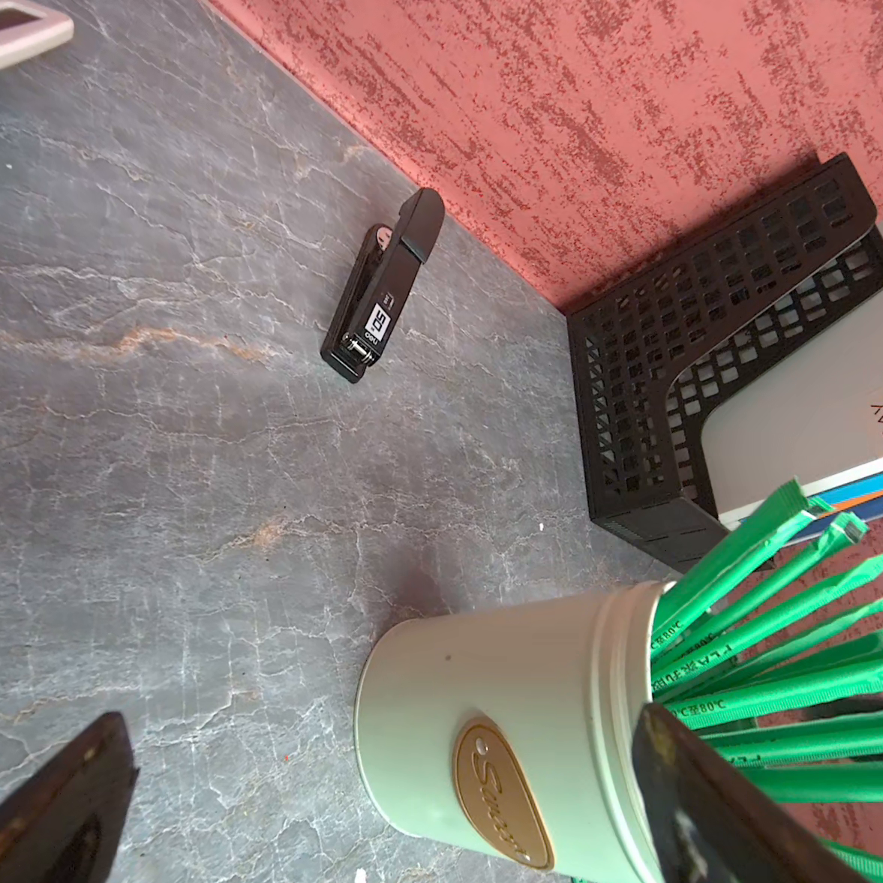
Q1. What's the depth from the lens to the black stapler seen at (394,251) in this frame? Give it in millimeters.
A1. 344

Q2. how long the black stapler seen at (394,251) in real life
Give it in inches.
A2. 5.7

